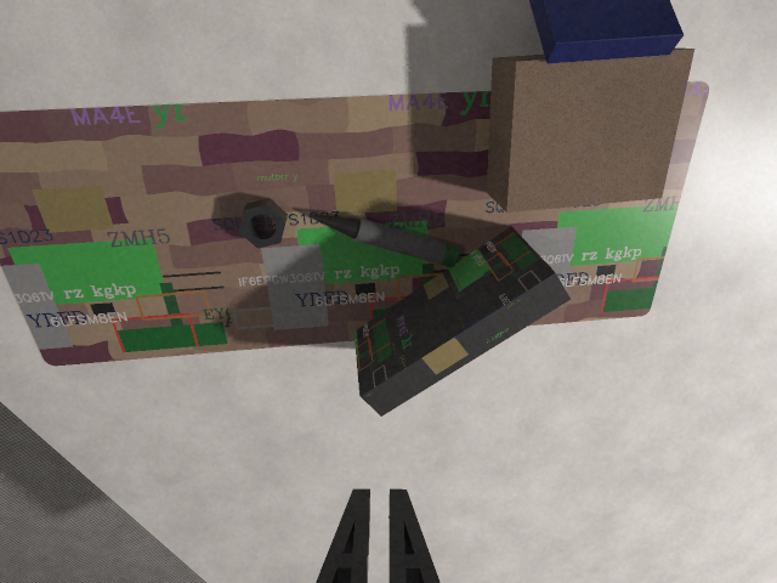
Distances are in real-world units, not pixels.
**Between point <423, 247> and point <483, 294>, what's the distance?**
about 0.064m

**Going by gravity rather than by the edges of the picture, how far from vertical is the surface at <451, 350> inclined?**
about 90 degrees

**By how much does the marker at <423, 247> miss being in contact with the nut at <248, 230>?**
about 0.017m

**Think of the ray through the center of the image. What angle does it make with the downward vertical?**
about 29 degrees

